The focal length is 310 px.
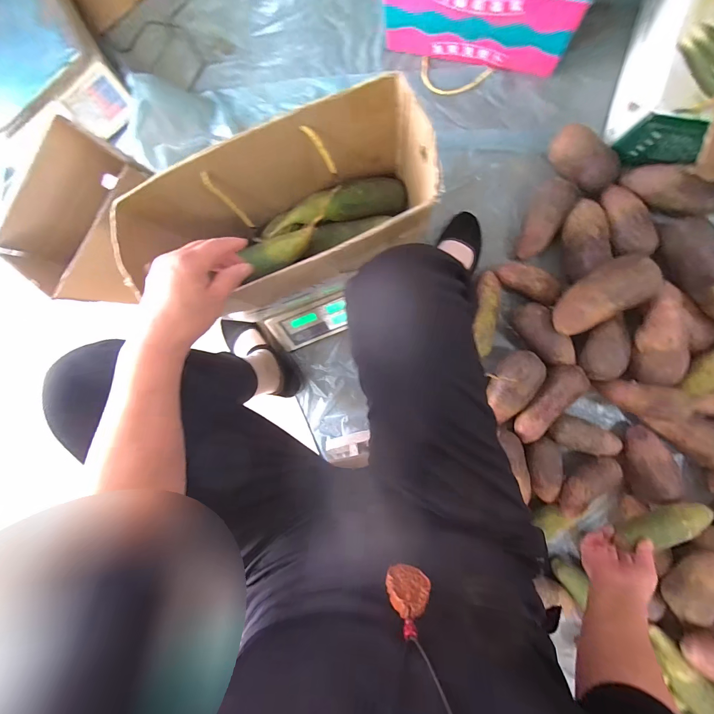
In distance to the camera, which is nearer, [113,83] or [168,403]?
[168,403]

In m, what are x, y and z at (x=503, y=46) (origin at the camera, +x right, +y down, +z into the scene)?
(0.279, -0.592, 0.593)

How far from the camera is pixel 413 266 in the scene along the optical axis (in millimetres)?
263

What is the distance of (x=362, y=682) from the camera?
18.2 centimetres

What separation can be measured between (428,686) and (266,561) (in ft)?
0.692

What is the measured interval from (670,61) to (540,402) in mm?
578

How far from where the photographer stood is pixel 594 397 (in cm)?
64.7

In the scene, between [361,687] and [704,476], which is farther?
[704,476]

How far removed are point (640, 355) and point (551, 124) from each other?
1.579 feet

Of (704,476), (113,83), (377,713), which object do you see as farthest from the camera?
(113,83)

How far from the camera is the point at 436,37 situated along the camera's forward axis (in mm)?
607

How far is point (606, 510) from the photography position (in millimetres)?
640

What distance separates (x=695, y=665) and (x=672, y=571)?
14.0 centimetres

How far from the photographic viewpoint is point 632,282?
0.499 m

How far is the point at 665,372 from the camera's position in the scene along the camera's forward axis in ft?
1.858

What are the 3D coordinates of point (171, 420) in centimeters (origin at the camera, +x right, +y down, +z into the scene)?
(-17.3, 6.0, 29.1)

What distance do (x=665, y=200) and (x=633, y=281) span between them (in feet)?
0.763

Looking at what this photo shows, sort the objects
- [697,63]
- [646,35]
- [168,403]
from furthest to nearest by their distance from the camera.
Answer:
[646,35] > [697,63] > [168,403]

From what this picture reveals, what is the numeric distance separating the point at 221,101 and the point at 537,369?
0.912 m

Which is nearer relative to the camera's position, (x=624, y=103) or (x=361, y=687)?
(x=361, y=687)

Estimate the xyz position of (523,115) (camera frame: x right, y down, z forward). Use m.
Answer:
(0.338, -0.490, 0.632)

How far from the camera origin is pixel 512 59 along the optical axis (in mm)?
604

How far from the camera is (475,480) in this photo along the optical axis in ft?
1.042
